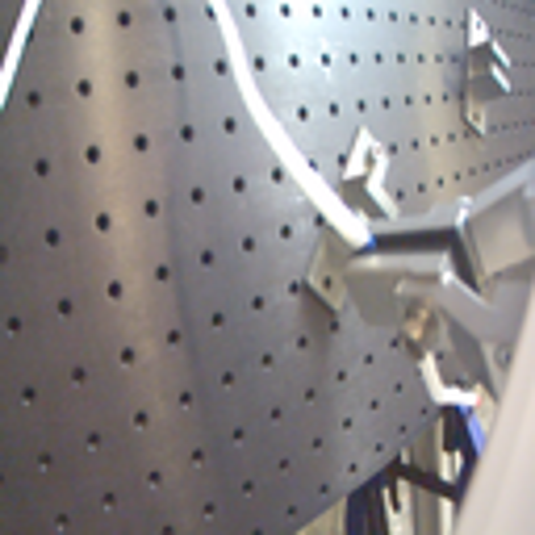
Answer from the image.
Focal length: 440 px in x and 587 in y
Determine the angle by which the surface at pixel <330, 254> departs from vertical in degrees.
86
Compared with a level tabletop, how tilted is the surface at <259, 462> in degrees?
0
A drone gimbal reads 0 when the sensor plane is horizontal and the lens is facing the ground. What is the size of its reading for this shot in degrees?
31
